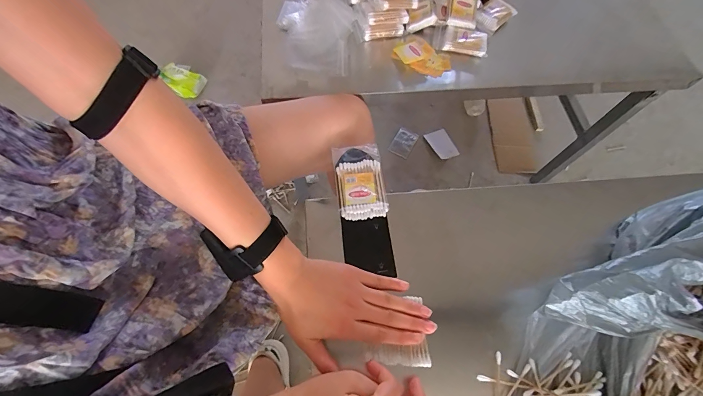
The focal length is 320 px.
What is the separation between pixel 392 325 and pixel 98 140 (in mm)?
322

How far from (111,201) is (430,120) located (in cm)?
101.9

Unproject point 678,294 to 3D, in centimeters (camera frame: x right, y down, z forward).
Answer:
(28.8, 8.5, 28.1)

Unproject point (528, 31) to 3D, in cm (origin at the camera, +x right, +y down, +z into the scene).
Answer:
(34.4, -32.5, 62.2)

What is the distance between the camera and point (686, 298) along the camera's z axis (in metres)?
0.276

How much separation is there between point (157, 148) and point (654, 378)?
0.548m

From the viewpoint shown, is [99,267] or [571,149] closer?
[99,267]

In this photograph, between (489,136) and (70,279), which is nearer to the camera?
(70,279)

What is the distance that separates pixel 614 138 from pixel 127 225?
141.3 centimetres

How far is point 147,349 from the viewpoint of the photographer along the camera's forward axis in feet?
1.121

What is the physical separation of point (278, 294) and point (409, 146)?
2.661 feet

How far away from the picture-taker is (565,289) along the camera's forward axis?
32.8 cm

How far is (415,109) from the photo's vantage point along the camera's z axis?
1164mm

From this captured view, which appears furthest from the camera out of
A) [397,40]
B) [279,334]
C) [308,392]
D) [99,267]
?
[279,334]

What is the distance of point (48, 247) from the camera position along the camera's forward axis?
0.943 feet

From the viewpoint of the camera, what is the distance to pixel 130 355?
332mm

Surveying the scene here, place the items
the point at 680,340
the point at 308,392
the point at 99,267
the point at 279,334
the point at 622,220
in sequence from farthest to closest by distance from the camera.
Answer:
1. the point at 279,334
2. the point at 622,220
3. the point at 680,340
4. the point at 99,267
5. the point at 308,392

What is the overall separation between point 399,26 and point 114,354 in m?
0.622

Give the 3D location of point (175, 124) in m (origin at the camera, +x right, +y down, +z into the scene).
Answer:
(-0.144, -0.060, 0.260)

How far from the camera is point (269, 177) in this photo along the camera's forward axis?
47.6 centimetres

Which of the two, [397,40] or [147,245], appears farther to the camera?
[397,40]

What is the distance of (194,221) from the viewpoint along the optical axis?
40.7 centimetres

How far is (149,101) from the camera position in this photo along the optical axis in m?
0.249
